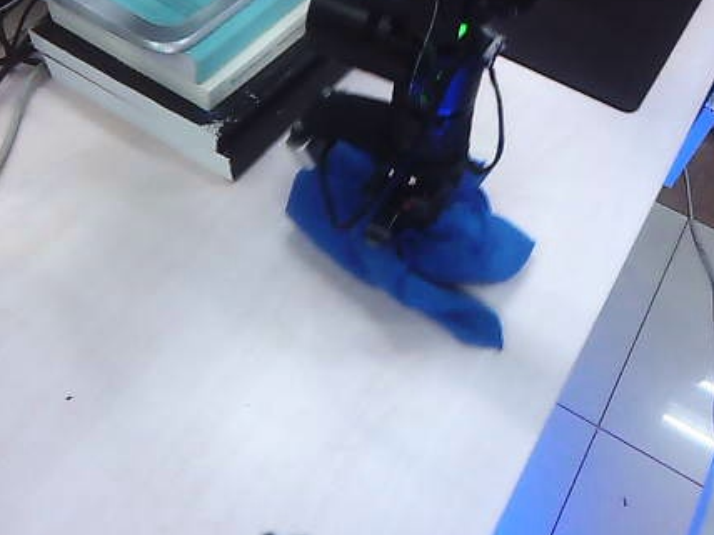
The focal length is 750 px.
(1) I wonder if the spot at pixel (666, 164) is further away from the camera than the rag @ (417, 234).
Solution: yes
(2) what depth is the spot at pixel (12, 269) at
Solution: 58.8cm
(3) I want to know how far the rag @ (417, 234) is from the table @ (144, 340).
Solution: 22.1cm
